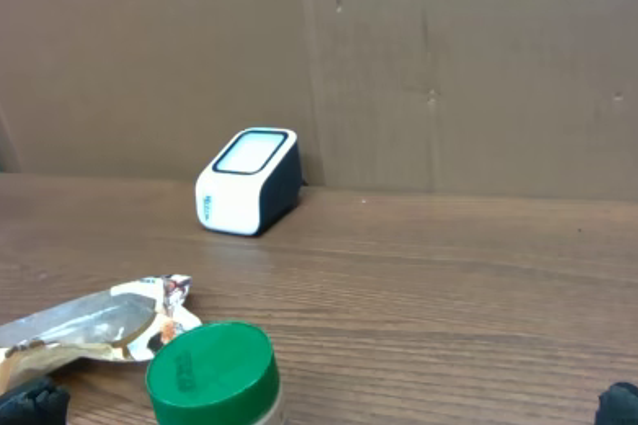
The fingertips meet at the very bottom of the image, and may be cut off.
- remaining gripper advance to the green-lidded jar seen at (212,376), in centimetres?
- I'd say 13.4 centimetres.
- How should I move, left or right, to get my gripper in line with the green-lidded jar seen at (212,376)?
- I'm going with left.
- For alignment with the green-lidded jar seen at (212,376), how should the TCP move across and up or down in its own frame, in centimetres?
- Move the gripper 6.6 centimetres to the left and 11.2 centimetres down.
